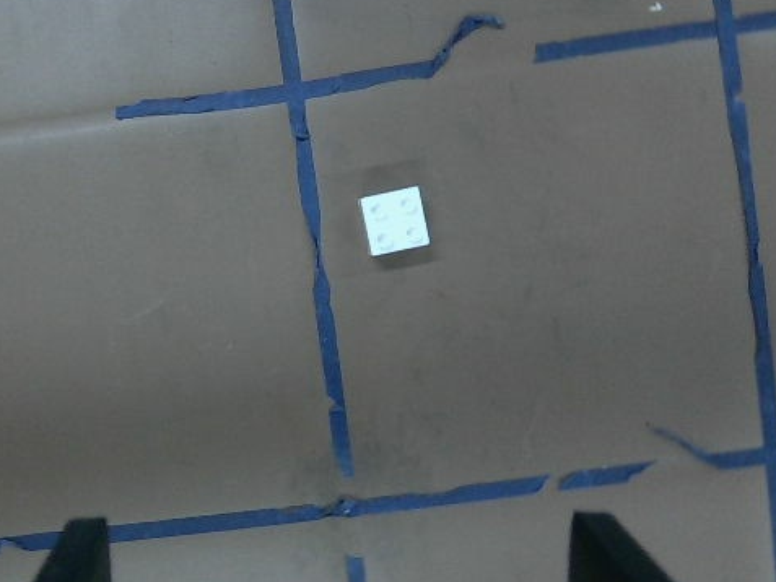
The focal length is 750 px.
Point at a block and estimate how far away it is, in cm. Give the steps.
Location: (399, 220)
Edges: (364, 228), (425, 215)
Span in the image = √((425 − 364)² + (228 − 215)²) = 62 px
Actual span ≈ 3.3 cm
Distance from the camera = focal length × actual span / span in the image = 750 × 3.3 / 62 = 39.9 cm
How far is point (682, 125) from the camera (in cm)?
41.8
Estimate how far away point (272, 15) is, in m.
0.426
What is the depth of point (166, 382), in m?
0.436
